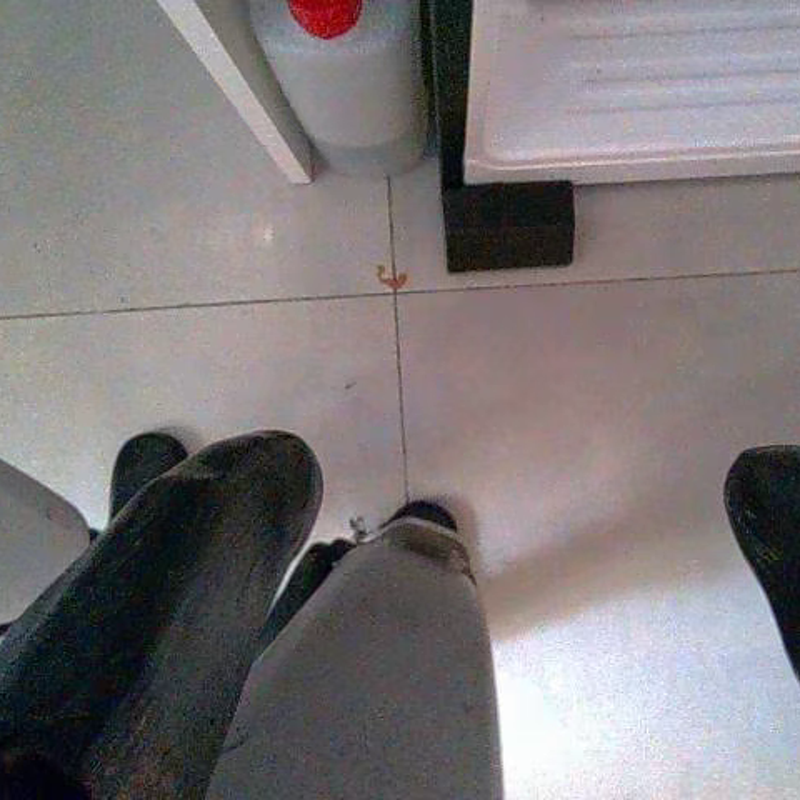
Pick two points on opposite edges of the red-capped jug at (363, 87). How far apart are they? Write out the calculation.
Real size ≈ 10.0 cm
Opposite edges: (280, 87), (425, 87)
Apparent size = 425 − 280 = 145 px
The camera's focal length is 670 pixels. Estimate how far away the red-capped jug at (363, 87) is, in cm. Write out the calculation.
Depth = focal length × real size / apparent size = 670 × 10.0 / 145 = 46.2 cm
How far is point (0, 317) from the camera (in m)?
0.613
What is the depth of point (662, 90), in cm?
52.5
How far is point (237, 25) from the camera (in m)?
0.387
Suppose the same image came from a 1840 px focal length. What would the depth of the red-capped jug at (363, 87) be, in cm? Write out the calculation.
Depth = focal length × real size / apparent size = 1840 × 10.0 / 145 = 126.9 cm
